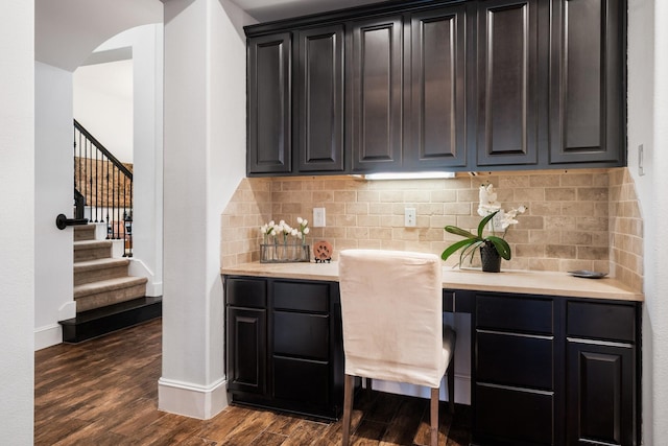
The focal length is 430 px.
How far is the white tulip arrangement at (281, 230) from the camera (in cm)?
301.0
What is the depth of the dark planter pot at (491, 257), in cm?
256.4
